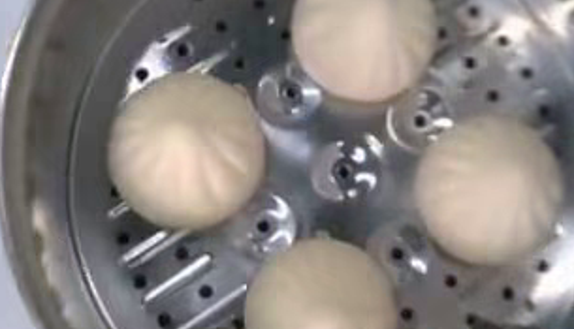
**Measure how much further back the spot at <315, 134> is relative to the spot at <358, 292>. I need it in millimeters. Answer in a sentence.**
Along the optical axis, the spot at <315, 134> lies beyond the spot at <358, 292> by 58 mm.

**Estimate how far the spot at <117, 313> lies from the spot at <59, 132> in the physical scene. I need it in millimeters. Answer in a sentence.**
As the crow flies, the spot at <59, 132> to the spot at <117, 313> is 91 mm.

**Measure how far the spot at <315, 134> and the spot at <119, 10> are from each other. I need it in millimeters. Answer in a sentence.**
The direct distance between the spot at <315, 134> and the spot at <119, 10> works out to 119 mm.

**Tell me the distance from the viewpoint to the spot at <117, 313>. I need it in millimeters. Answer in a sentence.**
The estimated depth of the spot at <117, 313> from the camera is 306 mm.

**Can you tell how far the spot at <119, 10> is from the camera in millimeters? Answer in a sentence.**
From where the picture was taken, the spot at <119, 10> is about 332 mm away.

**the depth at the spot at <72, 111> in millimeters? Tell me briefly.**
The spot at <72, 111> sits 318 mm from the camera.

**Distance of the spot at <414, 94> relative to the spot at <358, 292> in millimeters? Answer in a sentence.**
Between the spot at <358, 292> and the spot at <414, 94>, the distance is 120 mm.

